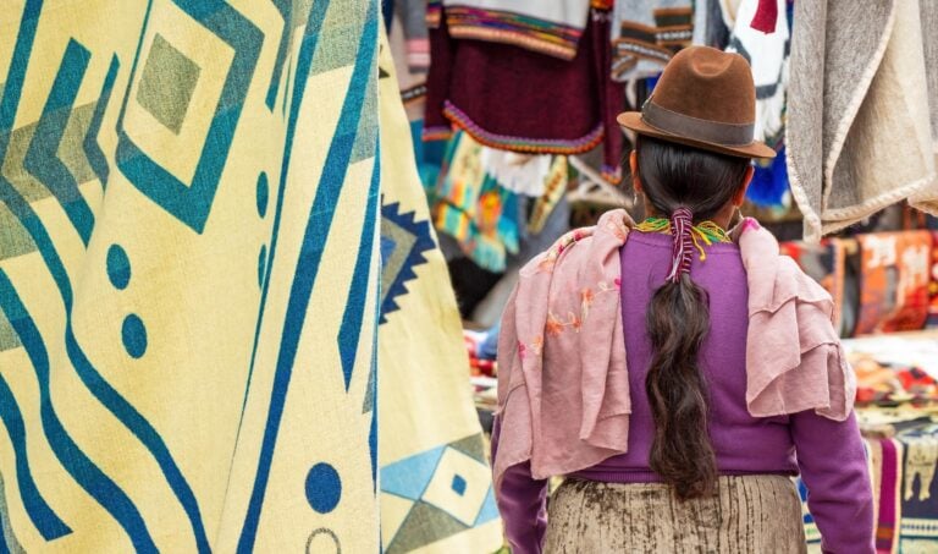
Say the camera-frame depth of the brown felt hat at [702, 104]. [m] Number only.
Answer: 3.024
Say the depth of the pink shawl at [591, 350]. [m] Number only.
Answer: 2.935
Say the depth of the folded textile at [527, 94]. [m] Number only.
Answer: 4.392
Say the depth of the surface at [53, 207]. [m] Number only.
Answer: 2.347
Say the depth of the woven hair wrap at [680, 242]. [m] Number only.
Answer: 2.937
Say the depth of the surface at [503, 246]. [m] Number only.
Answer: 6.042
